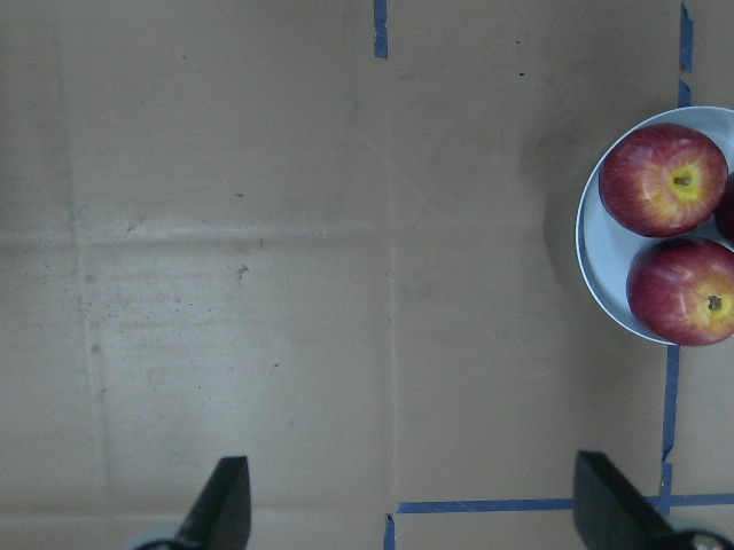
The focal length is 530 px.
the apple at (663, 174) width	0.08 meters
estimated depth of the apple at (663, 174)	0.35 meters
